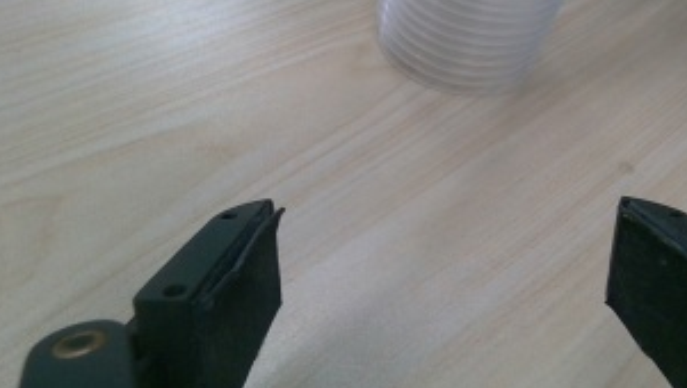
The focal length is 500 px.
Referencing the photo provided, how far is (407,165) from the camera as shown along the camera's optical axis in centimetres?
17.6

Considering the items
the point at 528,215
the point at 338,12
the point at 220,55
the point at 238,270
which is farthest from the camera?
the point at 338,12

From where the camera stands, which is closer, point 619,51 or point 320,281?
point 320,281

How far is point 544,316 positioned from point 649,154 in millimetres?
92

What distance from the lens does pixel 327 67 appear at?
20.1 centimetres

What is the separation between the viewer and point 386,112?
7.47 inches

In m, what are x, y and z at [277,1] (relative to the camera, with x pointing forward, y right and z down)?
(0.222, -0.028, -0.084)

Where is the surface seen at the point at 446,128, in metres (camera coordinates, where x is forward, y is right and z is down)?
(0.188, 0.040, -0.025)

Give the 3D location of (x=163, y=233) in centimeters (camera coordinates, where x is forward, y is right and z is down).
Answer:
(15.6, -5.4, 1.2)

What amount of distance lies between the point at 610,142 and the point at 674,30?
100mm

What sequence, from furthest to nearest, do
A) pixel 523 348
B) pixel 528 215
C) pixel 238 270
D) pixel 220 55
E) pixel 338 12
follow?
pixel 338 12, pixel 220 55, pixel 528 215, pixel 523 348, pixel 238 270

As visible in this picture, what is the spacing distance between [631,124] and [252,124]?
0.506 ft

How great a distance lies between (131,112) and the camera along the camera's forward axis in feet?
0.592

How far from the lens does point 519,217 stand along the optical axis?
0.549 feet

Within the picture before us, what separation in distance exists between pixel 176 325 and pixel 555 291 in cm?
12.4

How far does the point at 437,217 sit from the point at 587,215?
56 millimetres

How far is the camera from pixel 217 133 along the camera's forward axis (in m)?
0.178

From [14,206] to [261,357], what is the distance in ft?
0.288

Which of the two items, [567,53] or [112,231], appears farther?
[567,53]

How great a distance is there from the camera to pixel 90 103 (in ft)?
0.596

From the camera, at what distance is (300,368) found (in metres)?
0.136

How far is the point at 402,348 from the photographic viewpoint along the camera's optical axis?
0.140m
